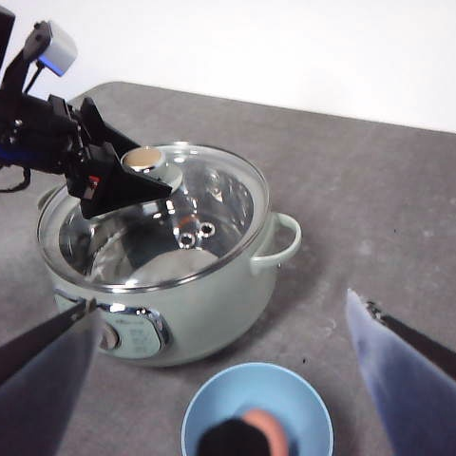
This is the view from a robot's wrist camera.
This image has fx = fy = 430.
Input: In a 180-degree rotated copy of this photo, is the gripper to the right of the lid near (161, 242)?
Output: no
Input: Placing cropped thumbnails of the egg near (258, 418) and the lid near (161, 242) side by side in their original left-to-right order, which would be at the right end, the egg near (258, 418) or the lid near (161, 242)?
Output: the egg
